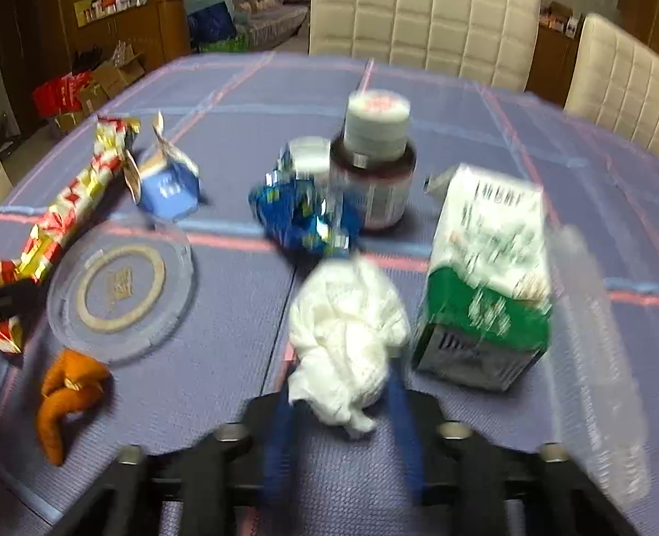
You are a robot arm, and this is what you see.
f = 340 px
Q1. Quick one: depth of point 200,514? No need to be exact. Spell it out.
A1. forty-eight millimetres

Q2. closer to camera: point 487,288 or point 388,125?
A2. point 487,288

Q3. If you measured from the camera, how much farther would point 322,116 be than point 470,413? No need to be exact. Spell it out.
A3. one hundred sixty-one millimetres

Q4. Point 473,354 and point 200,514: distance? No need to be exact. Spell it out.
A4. one hundred two millimetres

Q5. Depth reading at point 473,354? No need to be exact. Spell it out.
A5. one hundred twelve millimetres

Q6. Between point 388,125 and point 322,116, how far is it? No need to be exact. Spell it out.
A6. one hundred sixty-three millimetres

